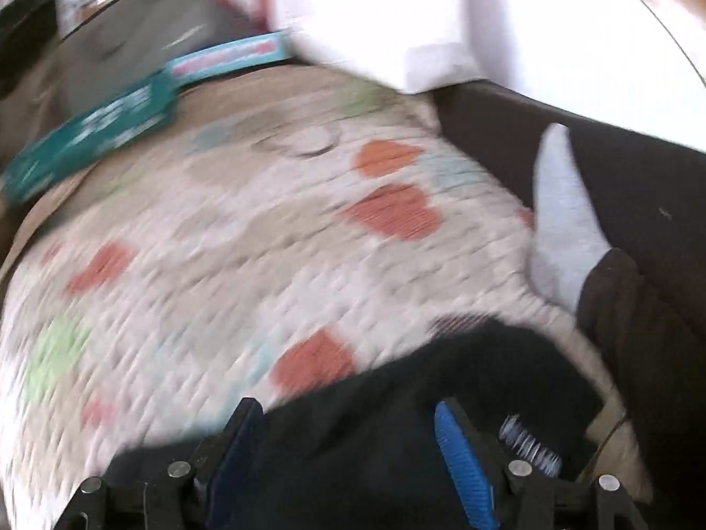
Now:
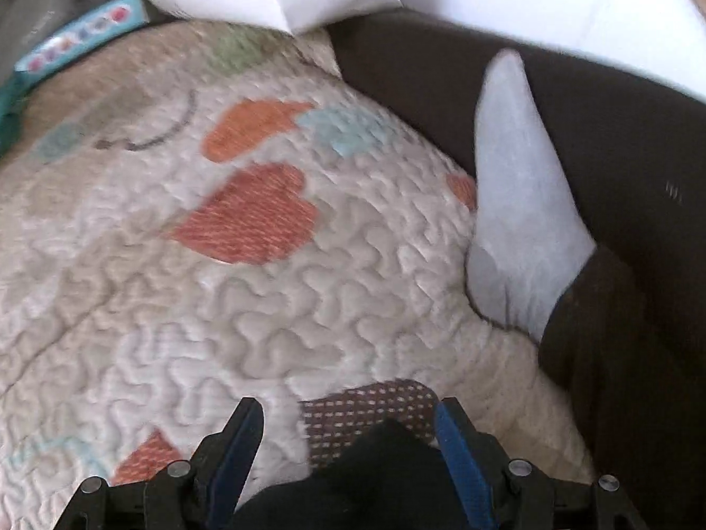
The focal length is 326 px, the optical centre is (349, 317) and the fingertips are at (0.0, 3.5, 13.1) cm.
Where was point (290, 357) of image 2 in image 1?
[425, 292]
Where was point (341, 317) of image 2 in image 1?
[454, 276]
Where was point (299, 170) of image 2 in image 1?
[423, 191]
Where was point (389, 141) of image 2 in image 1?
[478, 180]
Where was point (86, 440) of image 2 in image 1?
[257, 332]
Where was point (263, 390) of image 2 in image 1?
[406, 310]
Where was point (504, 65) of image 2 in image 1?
[554, 133]
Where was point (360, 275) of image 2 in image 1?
[464, 255]
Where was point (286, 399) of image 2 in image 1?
[421, 318]
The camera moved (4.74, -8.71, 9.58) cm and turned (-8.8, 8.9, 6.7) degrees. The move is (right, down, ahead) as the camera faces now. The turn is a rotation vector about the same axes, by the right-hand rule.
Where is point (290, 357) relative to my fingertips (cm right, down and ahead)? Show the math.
Same point in image 1: (425, 292)
Lens distortion: small
Without the rotation = (425, 292) rotated by (8.8, -8.9, -6.7) degrees = (368, 236)
Parallax in y = 236 - 357 = -121 px
Pixels from centre = 236 - 317 = -81 px
Depth = (focal length * move down - pixels from centre * move ahead) / parallax = (326 * (-8.71) - (-81) * 9.58) / (-121) = (-2839.46 - (-775.98)) / (-121) = -2063.48 / (-121) = 17.1 cm
Right of the camera = (x - centre x) * depth / focal length = (290 - 349) * 17.1 / 326 = -3.1 cm
Down from the camera = (y - centre y) * depth / focal length = (357 - 317) * 17.1 / 326 = 2.1 cm
From the fingertips = (right, down, depth) - fingertips = (-3.1, 2.1, 17.1) - (0.0, 3.5, 13.1) = (-3.1, -1.4, 4.0) cm
Between the fingers? no
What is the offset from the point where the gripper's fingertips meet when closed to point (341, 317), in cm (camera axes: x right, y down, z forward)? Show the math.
Same point in image 1: (454, 276)
Lens distortion: small
Without the rotation = (454, 276) rotated by (8.8, -8.9, -6.7) degrees = (395, 217)
Parallax in y = 217 - 317 = -100 px
Pixels from centre = 217 - 317 = -100 px
Depth = (focal length * move down - pixels from centre * move ahead) / parallax = (326 * (-8.71) - (-100) * 9.58) / (-100) = (-2839.46 - (-958)) / (-100) = -1881.46 / (-100) = 18.8 cm
Right of the camera = (x - centre x) * depth / focal length = (341 - 349) * 18.8 / 326 = -0.5 cm
Down from the camera = (y - centre y) * depth / focal length = (317 - 317) * 18.8 / 326 = 0.0 cm
From the fingertips = (right, down, depth) - fingertips = (-0.5, 0.0, 18.8) - (0.0, 3.5, 13.1) = (-0.5, -3.5, 5.7) cm
Between the fingers? no
